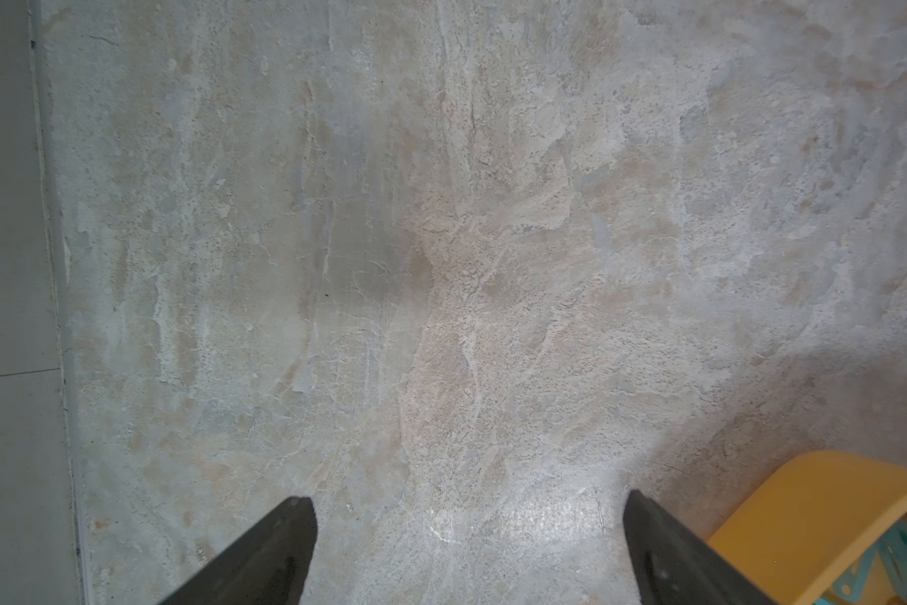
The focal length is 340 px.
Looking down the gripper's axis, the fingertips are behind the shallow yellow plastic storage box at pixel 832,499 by 4.3 centimeters.
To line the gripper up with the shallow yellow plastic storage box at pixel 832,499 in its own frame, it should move 17.0 centimeters right and 5.7 centimeters down.
